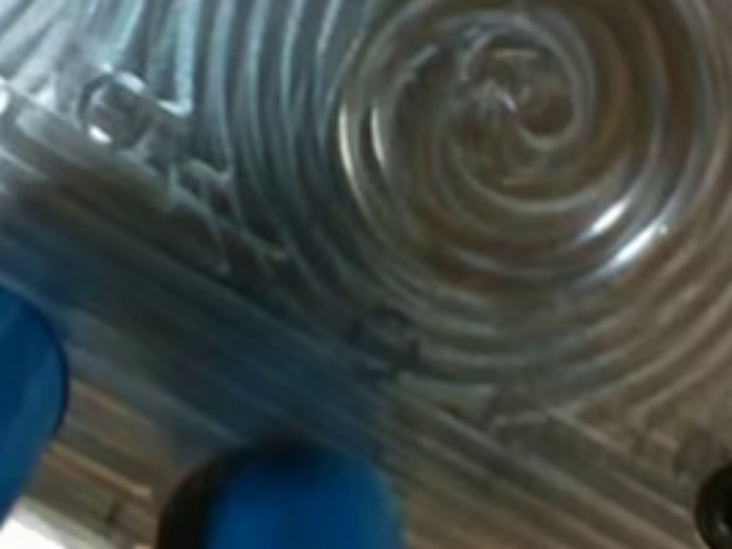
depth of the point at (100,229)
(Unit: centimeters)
14.9 centimeters
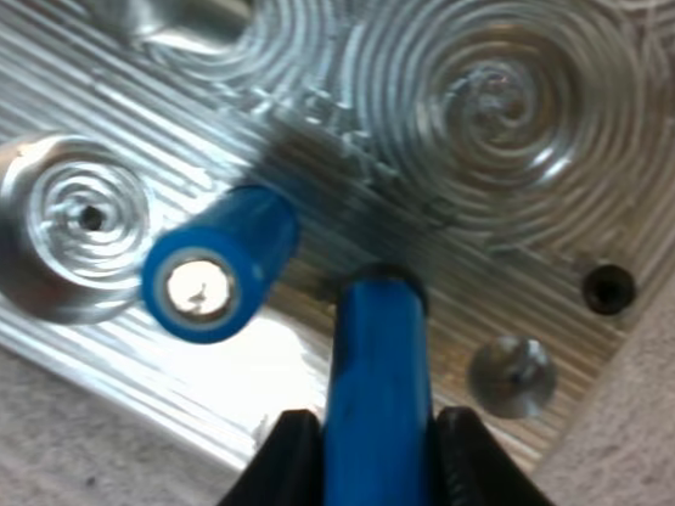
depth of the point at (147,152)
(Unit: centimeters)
15.0 centimeters
